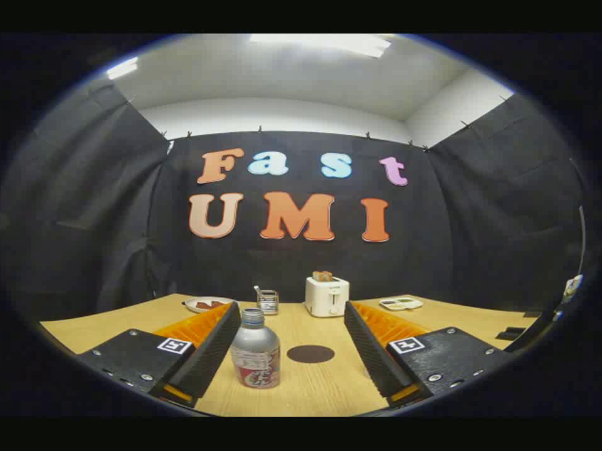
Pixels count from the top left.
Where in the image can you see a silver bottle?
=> x=255, y=349
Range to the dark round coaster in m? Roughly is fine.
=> 0.32 m
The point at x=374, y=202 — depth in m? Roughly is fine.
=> 0.87 m
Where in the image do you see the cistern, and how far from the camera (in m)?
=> I'd need a view that shows the cistern, and this one doesn't.
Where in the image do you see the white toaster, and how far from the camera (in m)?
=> x=327, y=296, 0.55 m
